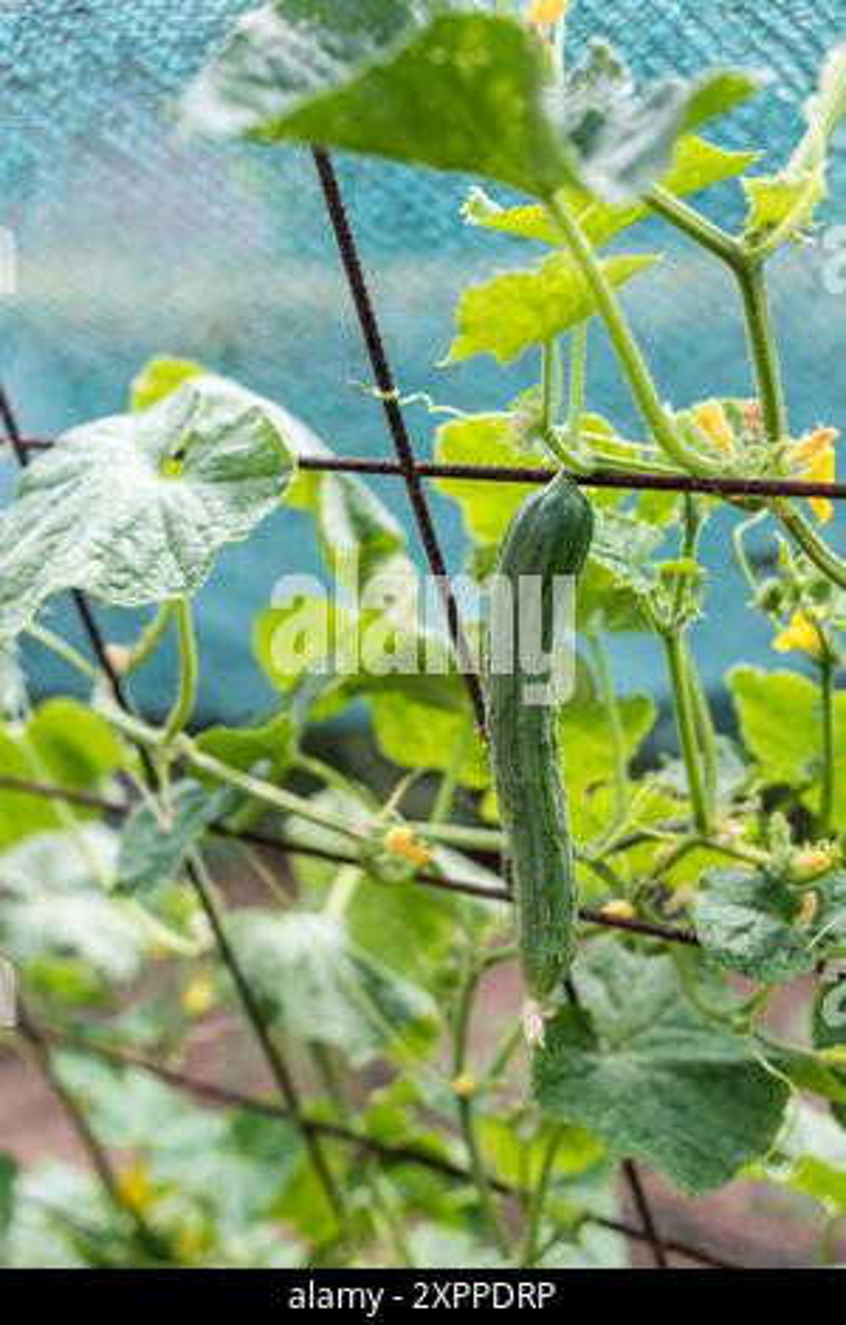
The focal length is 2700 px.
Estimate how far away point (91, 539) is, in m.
1.03
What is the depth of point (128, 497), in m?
1.05
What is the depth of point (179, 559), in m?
1.02
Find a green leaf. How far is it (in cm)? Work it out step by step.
Pixel: (602, 215)
Endpoints: (469, 224), (754, 159)
Apparent span = √((754 - 469)² + (224 - 159)²) = 292 px
Real span ≈ 10.4 cm
Depth = focal length × real span / apparent span = 2700 × 10.4 / 292 = 96.2 cm
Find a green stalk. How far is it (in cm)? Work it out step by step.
Pixel: (469, 1103)
Endpoints: (466, 959), (503, 1255)
Apparent span = √((503 - 466)² + (1255 - 959)²) = 298 px
Real span ≈ 14.5 cm
Depth = focal length × real span / apparent span = 2700 × 14.5 / 298 = 131.4 cm
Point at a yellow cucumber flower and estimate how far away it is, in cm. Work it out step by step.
Pixel: (819, 466)
Endpoints: (816, 429), (822, 522)
Apparent span = √((822 - 816)² + (522 - 429)²) = 93 px
Real span ≈ 3.4 cm
Depth = focal length × real span / apparent span = 2700 × 3.4 / 93 = 98.7 cm
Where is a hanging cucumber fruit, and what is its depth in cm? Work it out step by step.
Pixel: (537, 728)
Endpoints: (537, 497), (537, 1038)
Apparent span = 1038 - 497 = 541 px
Real span ≈ 19.3 cm
Depth = focal length × real span / apparent span = 2700 × 19.3 / 541 = 96.3 cm
